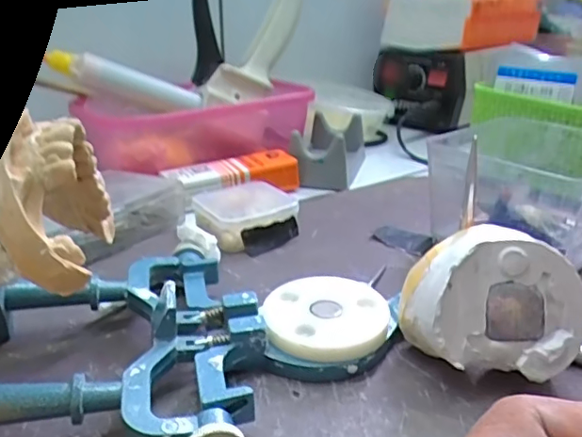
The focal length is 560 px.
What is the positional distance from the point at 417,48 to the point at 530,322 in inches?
16.88

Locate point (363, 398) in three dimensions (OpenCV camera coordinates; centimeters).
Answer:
(2.8, 7.0, 21.5)

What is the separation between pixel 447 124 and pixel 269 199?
0.296m

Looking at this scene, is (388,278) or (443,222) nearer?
(388,278)

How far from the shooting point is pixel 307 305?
24.9 cm

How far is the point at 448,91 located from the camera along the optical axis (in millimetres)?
575

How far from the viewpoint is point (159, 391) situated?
21.9 centimetres

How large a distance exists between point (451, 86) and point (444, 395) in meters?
0.426

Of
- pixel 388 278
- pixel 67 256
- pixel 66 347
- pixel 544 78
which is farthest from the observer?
pixel 544 78

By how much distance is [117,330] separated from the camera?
0.845 feet

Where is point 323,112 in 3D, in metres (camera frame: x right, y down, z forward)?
(0.030, -0.098, 0.514)

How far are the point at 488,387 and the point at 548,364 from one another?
25 millimetres

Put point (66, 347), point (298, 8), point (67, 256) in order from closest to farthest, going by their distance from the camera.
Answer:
point (67, 256)
point (66, 347)
point (298, 8)

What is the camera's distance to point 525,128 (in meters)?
0.368

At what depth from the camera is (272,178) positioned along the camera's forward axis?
0.421 meters

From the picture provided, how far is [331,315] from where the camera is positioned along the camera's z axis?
242 millimetres

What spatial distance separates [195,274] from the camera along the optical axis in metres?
0.274

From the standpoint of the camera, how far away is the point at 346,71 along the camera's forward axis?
0.650m

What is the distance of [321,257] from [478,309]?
0.429ft

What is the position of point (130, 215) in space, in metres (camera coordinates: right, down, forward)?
(-0.097, -0.002, 0.336)

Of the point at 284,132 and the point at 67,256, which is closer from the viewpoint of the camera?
the point at 67,256

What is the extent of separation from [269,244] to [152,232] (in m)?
0.078

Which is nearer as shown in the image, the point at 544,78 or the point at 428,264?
the point at 428,264
